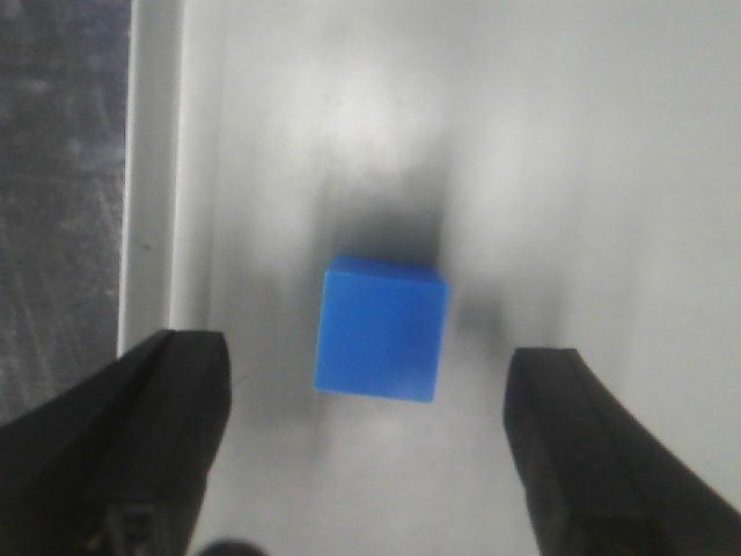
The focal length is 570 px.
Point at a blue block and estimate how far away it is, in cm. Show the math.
Location: (383, 330)
Edge pixels: (374, 397), (388, 262)
Apparent span = sqrt((388 - 374)^2 + (397 - 262)^2) = 136 px
Real span: about 4.3 cm
Depth = focal length * real span / apparent span = 570 * 4.3 / 136 = 18.0 cm
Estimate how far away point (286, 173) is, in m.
0.190
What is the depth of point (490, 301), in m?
0.197
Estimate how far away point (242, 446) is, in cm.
20.3
